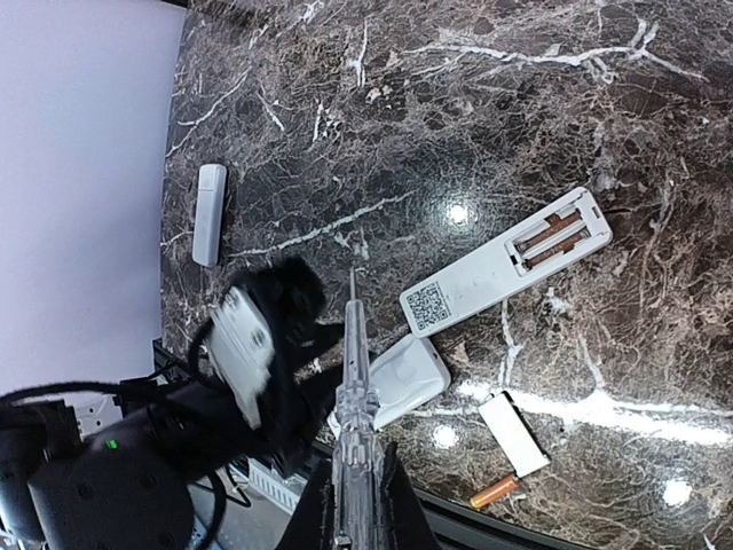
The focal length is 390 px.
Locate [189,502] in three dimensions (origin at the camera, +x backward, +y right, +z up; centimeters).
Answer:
(-13.6, -7.0, -9.5)

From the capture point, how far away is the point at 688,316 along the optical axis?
0.544 feet

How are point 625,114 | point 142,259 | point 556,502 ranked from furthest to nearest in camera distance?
point 142,259, point 556,502, point 625,114

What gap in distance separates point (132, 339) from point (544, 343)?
70.8cm

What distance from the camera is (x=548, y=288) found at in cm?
22.6

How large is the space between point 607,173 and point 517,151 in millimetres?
62

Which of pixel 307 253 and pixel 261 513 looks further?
pixel 261 513

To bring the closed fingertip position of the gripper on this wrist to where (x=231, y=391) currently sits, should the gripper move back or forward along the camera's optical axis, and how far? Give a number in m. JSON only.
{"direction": "forward", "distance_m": 0.123}

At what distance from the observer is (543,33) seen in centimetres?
21.2

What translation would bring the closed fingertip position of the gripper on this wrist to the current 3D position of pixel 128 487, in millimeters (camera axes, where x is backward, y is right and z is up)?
(-31, -92, -33)

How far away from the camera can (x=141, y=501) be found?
12.4cm

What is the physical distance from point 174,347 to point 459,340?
0.531 meters

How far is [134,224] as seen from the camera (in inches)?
25.65

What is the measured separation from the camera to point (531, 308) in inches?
9.21

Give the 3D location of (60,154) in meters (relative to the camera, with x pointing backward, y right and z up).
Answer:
(-0.536, -0.523, 0.215)

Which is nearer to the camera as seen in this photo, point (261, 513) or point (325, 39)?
point (325, 39)

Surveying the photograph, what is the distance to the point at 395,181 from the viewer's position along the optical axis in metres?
0.303

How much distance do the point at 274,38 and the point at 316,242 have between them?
0.267 metres

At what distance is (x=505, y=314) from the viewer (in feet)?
0.809

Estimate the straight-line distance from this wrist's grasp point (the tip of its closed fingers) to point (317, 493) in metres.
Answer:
0.022

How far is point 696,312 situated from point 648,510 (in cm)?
13.1

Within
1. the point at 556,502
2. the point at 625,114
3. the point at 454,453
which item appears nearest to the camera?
the point at 625,114

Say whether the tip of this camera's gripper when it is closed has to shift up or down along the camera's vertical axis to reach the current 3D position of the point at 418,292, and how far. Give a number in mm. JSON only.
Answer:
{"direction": "up", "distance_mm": 40}

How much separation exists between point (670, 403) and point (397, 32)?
1.125ft

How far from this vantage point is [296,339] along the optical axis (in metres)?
0.179

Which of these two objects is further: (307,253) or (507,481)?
(307,253)

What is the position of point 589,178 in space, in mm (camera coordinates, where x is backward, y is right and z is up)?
(-204, 142, 59)
